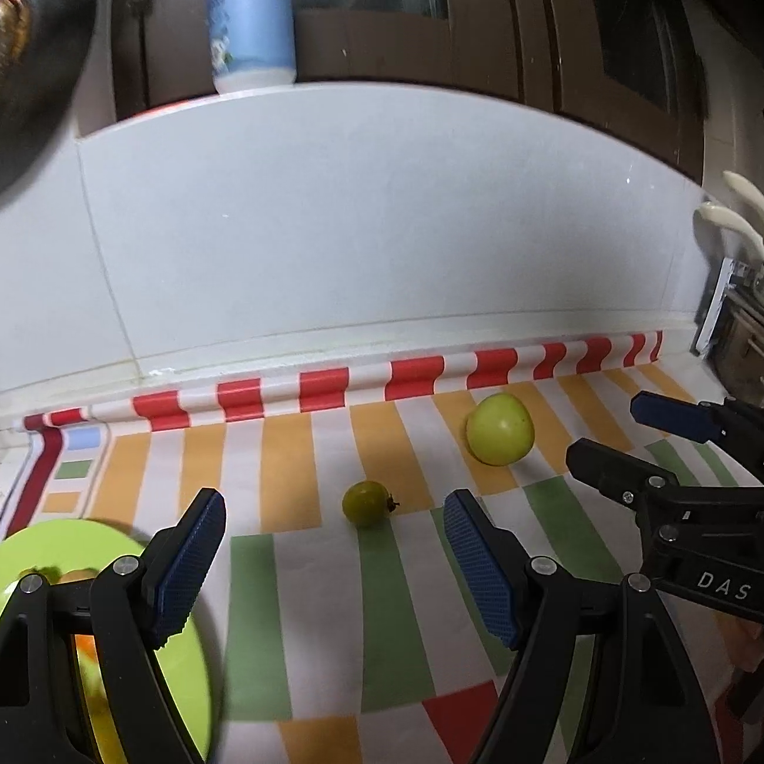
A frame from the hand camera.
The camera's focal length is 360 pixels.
Turn this picture upside down. Is the small green fruit at (x=366, y=502) then on the left or right of the bigger yellow-green fruit at (x=500, y=428)?
right
Suppose two grippers wait at opposite side edges of the image. Which one, left or right, has the shorter reach to the bigger yellow-green fruit at (x=500, y=428)?
right
If the photo were flipped vertically, which side would the lime-green plate at (x=66, y=545) be on, left or right?
left
Taking max over x of the image's centre point and the lime-green plate at (x=66, y=545), which would be picked, the centre or the object?
the centre
